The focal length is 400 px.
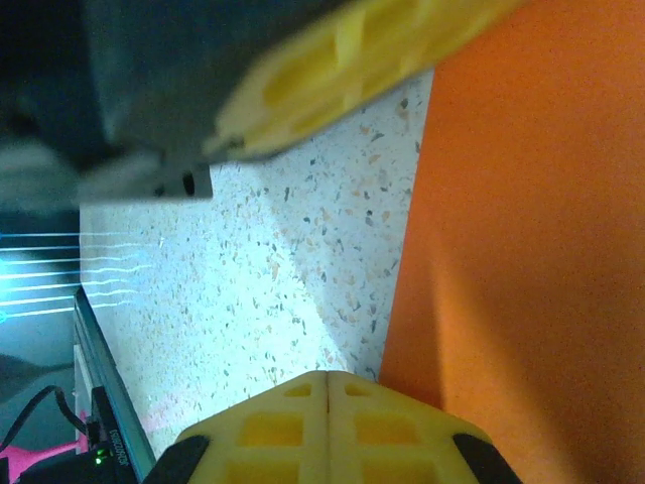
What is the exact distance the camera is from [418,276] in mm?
81

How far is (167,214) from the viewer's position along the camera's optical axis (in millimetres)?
209

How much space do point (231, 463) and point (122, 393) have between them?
1.096ft

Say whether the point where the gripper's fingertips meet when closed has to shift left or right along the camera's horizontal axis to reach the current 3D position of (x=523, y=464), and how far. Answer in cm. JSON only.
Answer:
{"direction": "right", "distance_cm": 3.2}

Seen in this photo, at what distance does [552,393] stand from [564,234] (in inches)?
0.98

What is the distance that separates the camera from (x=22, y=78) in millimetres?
35

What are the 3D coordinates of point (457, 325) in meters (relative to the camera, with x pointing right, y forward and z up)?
(0.025, 0.074, -0.015)

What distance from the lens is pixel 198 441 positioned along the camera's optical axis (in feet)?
0.20

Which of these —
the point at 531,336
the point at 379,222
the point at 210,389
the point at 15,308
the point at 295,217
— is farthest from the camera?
the point at 15,308

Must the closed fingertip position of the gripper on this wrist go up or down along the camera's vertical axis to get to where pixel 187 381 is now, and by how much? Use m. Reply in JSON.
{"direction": "down", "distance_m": 0.032}

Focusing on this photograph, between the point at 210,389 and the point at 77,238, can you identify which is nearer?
the point at 210,389

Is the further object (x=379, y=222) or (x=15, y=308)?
(x=15, y=308)

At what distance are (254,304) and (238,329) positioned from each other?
0.69 inches

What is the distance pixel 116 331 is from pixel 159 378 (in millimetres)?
124

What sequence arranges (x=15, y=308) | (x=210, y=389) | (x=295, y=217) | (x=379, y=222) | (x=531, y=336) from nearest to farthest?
(x=531, y=336) → (x=379, y=222) → (x=295, y=217) → (x=210, y=389) → (x=15, y=308)

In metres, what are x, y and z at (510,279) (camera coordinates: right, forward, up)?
(0.031, 0.066, -0.006)

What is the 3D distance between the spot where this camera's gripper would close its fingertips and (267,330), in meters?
0.04

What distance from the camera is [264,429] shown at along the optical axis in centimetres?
7.3

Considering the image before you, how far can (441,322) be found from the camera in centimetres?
7.7

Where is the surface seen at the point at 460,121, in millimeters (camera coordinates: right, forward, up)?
(25, 72, 23)

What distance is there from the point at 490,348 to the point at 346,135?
5.8cm

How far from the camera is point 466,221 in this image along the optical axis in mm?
72

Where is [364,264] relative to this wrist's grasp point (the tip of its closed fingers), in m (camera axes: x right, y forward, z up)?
(0.008, 0.001, 0.030)

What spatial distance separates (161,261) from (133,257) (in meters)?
0.07

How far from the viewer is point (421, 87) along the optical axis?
7.8cm

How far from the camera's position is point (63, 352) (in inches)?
22.86
